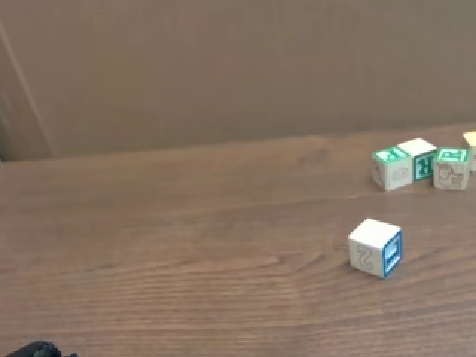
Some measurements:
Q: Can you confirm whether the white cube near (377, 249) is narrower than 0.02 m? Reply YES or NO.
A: NO
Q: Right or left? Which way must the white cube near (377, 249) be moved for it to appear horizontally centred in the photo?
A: Left
